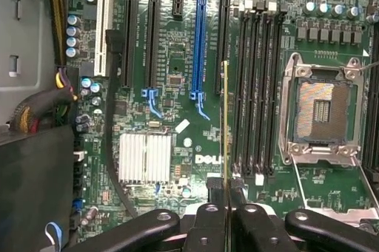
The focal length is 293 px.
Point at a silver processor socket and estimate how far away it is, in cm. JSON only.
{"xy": [322, 111], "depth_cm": 26.8}
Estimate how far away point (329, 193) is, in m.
0.275
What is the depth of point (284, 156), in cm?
26.8
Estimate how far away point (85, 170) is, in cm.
26.0
